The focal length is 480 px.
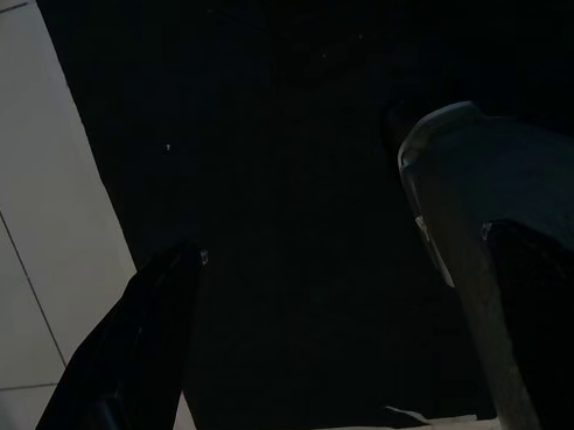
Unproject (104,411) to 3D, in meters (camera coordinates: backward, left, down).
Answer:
(-0.066, 0.025, 0.027)

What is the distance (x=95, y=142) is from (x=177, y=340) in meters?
0.619

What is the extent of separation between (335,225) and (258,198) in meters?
0.108

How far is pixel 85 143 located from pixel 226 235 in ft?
0.788

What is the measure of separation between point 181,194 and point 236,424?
1.282ft

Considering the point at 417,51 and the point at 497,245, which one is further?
the point at 417,51

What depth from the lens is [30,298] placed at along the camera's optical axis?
2.588 ft

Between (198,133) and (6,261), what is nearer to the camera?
(198,133)

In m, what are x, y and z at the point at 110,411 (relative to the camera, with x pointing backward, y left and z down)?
(-0.067, 0.024, 0.027)

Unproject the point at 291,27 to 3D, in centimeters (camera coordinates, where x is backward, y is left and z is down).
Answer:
(-56.3, -0.5, -22.8)

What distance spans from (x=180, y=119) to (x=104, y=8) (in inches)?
6.59

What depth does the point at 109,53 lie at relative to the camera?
61.1 centimetres

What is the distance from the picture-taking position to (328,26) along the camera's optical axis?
553mm

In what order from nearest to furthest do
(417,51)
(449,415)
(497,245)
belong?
(497,245)
(417,51)
(449,415)

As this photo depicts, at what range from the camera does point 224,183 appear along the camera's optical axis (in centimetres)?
63.3

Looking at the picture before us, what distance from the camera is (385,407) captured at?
0.722 m

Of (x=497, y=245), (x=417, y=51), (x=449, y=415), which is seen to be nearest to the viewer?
(x=497, y=245)

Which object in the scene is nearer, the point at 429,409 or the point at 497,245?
the point at 497,245

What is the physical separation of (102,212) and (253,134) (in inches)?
10.61

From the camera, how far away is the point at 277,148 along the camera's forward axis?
0.604 m

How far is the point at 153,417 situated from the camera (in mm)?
78

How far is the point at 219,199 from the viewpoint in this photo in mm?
641

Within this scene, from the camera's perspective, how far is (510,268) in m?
0.097
